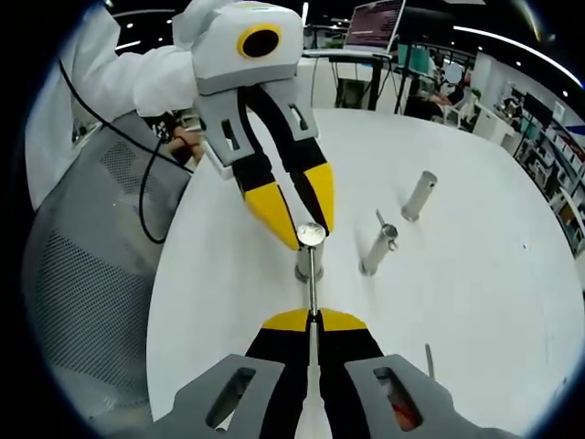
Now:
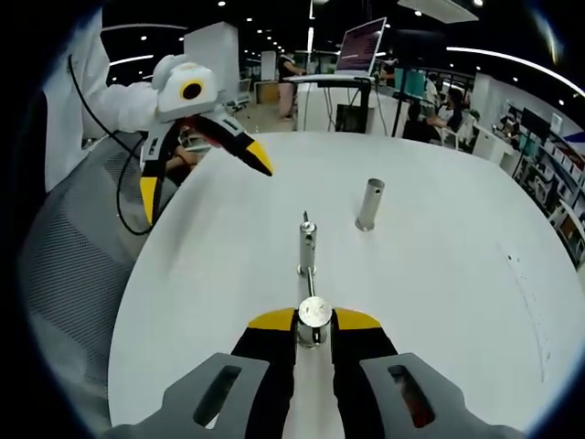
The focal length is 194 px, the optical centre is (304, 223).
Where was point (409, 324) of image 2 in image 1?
[456, 311]
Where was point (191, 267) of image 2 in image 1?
[232, 274]
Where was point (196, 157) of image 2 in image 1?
[198, 138]
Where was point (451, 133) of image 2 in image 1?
[453, 110]
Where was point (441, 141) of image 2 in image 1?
[444, 118]
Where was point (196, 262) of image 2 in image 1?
[237, 266]
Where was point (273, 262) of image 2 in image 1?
[330, 261]
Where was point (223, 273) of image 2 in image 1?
[274, 277]
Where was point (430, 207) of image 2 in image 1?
[458, 194]
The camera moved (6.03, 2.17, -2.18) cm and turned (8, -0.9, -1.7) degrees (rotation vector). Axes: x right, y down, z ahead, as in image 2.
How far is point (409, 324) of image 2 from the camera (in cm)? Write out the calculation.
Match in image 1: (456, 311)
Lens distortion: too large to triangulate
Depth ≈ 14.8 cm
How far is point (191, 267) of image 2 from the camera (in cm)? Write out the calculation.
Match in image 1: (232, 274)
Lens distortion: too large to triangulate
Depth ≈ 19.3 cm
